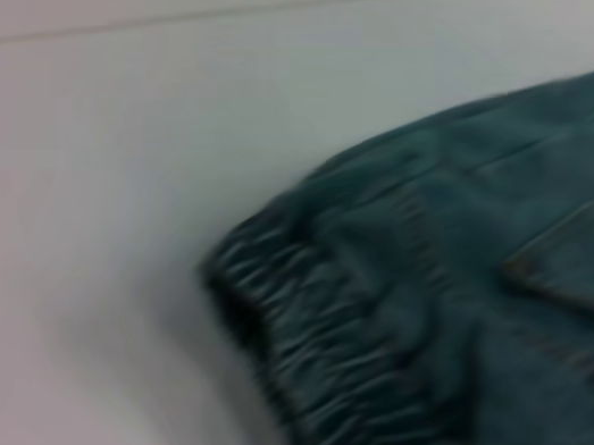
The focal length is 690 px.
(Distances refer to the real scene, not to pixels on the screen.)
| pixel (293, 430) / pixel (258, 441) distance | 12 millimetres. |
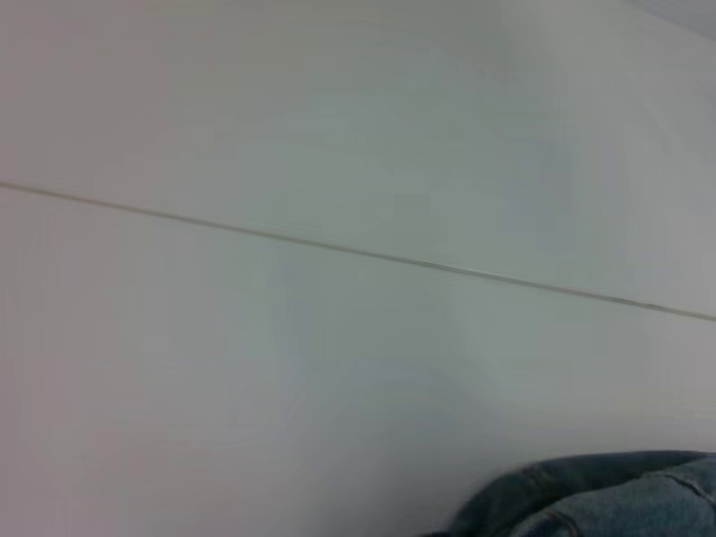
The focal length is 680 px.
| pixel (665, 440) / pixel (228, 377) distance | 231 millimetres. |
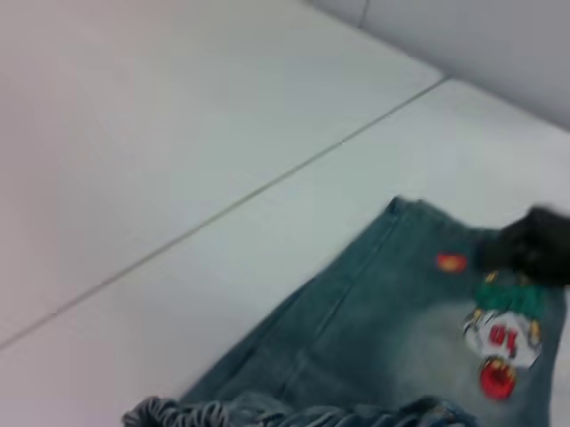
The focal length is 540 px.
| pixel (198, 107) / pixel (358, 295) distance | 302 millimetres. |
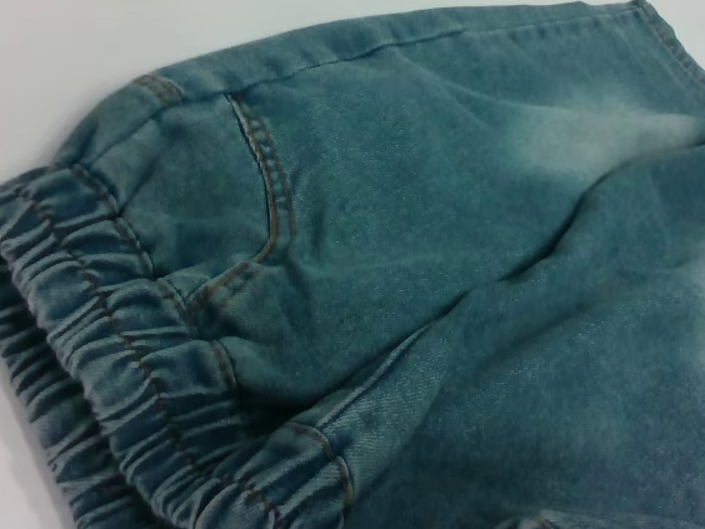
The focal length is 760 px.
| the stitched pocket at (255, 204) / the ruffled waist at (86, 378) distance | 90 millimetres. |
